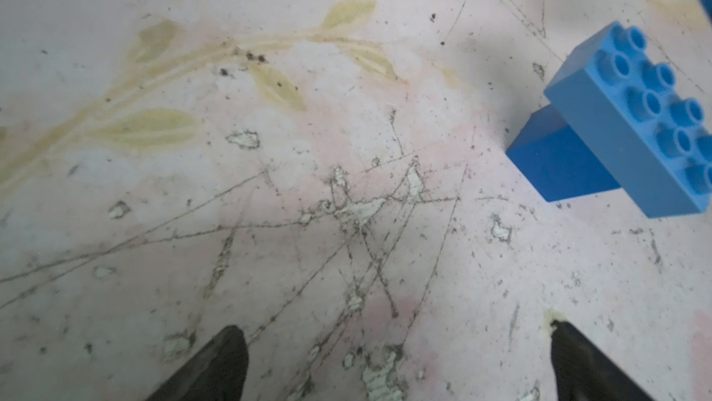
Lining up the fingers on the small light blue brick at (610,93) means moving them 7.0 cm right and 5.4 cm up.
The forward distance from the fingertips along the gripper's axis to the small light blue brick at (610,93) is 4.6 cm.
